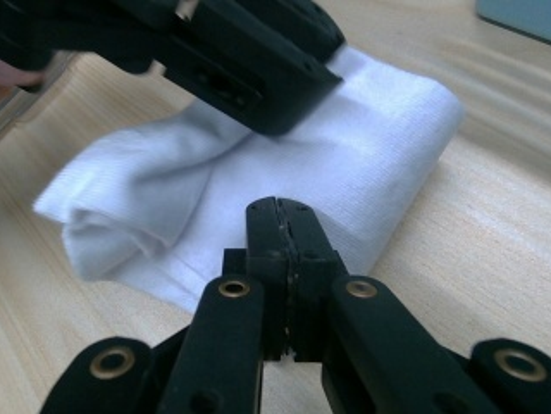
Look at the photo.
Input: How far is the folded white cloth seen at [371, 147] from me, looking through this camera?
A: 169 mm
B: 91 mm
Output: B: 91 mm
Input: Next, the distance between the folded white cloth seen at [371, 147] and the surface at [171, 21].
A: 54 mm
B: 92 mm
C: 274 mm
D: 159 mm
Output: A: 54 mm
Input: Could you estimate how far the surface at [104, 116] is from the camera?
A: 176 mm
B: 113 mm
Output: A: 176 mm
